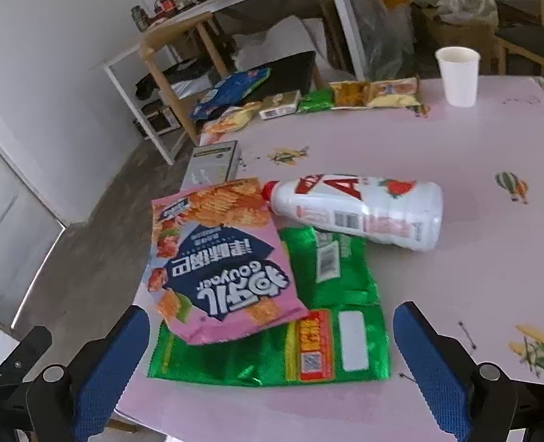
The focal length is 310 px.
white plastic bottle pixel - column 365, row 208
pink table (x, y) - column 516, row 246
the surface at column 8, row 222 depth value - 53.9 in
distance between the flat green bag at column 315, row 347 and the surface at column 159, row 231 - 8.0 in
white paper cup visible - YES
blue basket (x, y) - not visible
